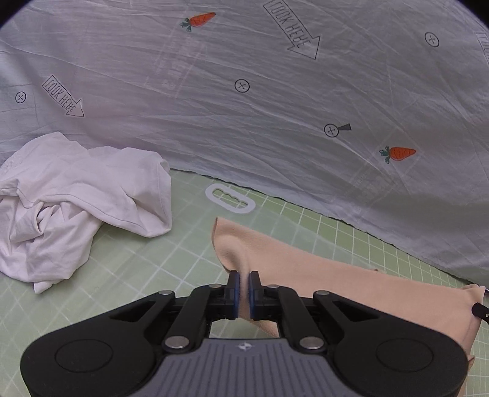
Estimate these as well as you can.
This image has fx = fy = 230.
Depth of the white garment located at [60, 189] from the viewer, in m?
Close to 0.287 m.
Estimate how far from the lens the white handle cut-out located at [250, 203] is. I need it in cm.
About 43.1 cm.
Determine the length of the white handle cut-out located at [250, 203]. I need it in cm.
10.0 cm.
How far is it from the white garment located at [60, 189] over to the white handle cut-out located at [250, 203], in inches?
Just about 13.8 in.
